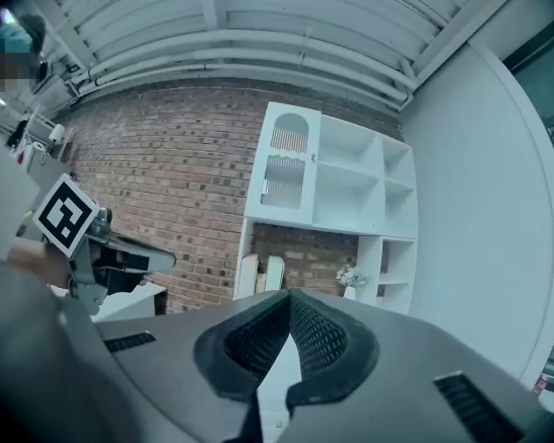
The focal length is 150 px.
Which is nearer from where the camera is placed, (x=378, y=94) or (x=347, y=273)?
(x=347, y=273)

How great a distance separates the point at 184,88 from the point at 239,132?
827mm

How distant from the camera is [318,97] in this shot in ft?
3.584

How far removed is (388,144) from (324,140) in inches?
17.19

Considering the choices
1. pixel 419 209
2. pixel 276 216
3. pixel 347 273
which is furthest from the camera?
pixel 419 209

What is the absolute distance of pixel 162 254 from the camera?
19.4cm

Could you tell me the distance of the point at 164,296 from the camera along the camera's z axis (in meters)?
0.873

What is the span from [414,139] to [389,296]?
1.356m

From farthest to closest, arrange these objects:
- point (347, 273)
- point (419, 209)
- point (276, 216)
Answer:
1. point (419, 209)
2. point (347, 273)
3. point (276, 216)

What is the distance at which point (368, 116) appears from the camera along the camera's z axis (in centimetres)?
111.2

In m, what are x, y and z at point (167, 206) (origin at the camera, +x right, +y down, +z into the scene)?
(-0.740, -0.095, 0.935)

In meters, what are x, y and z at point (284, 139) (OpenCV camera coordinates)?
(0.032, -0.403, 0.692)

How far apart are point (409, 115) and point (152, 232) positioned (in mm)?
2401

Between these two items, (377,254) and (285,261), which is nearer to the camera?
(377,254)

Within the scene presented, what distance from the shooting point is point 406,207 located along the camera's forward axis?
2.566ft

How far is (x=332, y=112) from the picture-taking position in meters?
1.084

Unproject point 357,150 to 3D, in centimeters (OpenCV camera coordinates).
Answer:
(56.9, -50.8, 93.7)

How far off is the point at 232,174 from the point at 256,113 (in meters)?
0.549

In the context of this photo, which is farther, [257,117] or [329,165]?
[257,117]

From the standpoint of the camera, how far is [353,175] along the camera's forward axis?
29.98 inches

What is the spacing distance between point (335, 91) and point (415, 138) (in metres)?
0.867

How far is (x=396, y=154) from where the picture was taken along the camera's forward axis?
847mm

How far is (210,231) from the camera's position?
938mm
